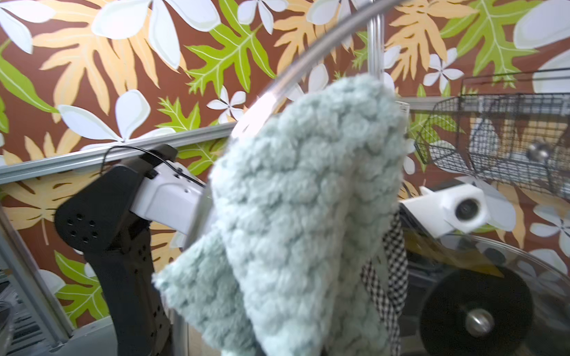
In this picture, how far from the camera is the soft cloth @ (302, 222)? 6.0 centimetres
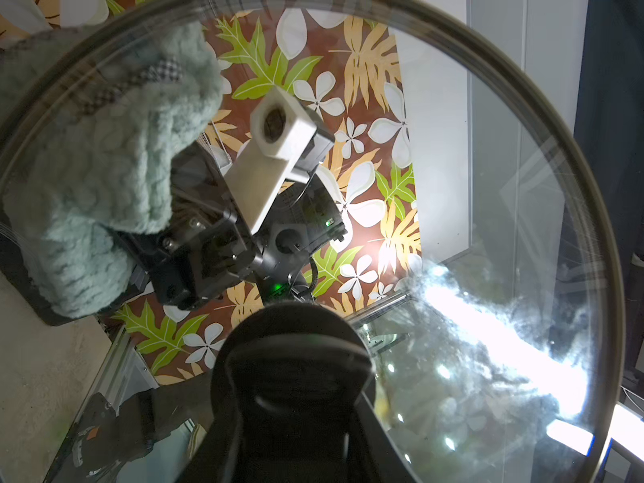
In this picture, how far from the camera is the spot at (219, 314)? 76.4 centimetres
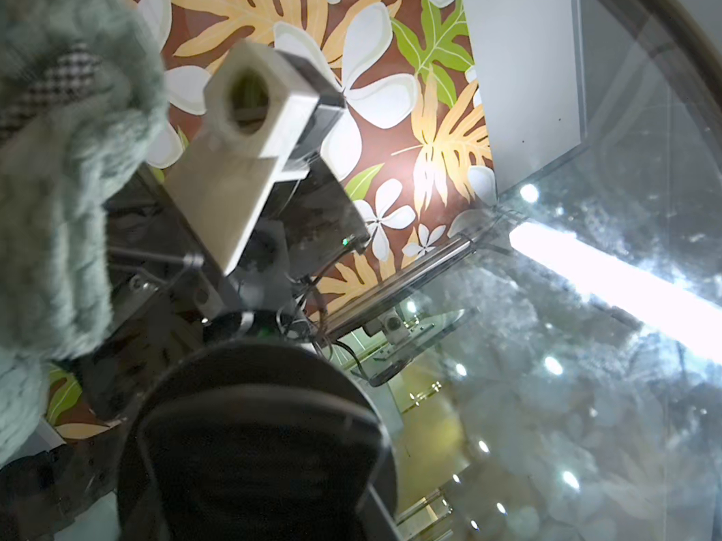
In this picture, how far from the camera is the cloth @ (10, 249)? 9.2 centimetres
